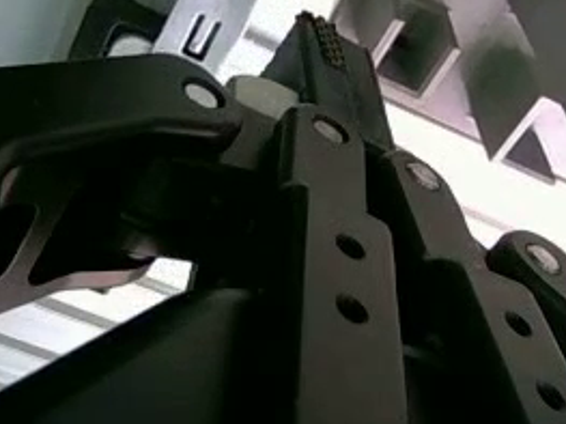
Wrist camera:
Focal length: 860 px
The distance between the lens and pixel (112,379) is 7.5 cm.
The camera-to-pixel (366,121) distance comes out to 14.0 cm.
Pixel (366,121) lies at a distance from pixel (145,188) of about 4.4 cm.
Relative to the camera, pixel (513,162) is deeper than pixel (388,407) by 28.9 cm.
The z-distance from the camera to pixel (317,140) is 11.9 cm.
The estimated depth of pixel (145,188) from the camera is 11.3 cm.
